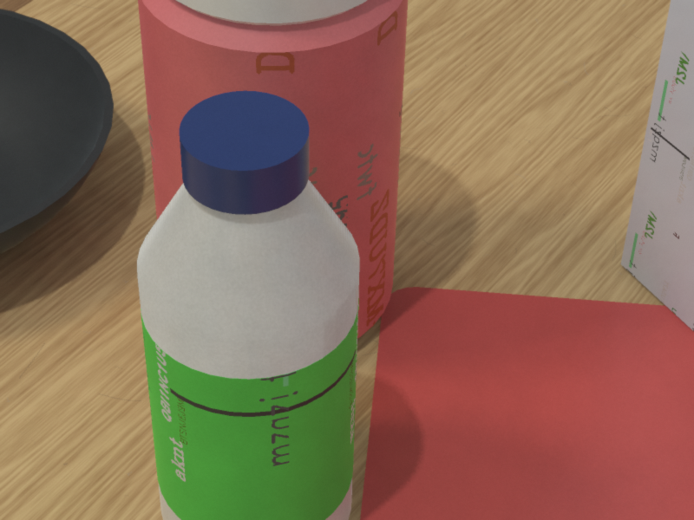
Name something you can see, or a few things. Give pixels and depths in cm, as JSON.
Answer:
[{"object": "bottle", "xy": [250, 323], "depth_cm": 36.2}]

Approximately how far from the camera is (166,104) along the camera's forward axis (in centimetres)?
42.8

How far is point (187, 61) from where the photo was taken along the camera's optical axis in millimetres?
409

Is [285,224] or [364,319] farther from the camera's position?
[364,319]

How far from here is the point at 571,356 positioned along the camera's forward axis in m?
0.490

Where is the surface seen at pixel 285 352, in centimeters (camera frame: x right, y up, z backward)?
(-1.5, -2.2, -36.8)

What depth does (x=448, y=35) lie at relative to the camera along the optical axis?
0.622 metres

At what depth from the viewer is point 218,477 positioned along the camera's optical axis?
398mm

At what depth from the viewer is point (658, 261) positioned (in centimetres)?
50.1

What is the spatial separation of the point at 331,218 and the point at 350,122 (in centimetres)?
5.5

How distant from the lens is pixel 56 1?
2.082ft

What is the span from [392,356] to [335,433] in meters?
0.089

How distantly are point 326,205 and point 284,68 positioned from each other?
0.047 metres

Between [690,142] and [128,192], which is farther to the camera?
[128,192]

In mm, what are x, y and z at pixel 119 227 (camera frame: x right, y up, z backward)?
(-79, 11, -532)

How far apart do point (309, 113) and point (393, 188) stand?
0.058 m

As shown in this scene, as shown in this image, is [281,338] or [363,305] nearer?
[281,338]

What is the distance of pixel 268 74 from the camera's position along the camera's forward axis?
0.404m
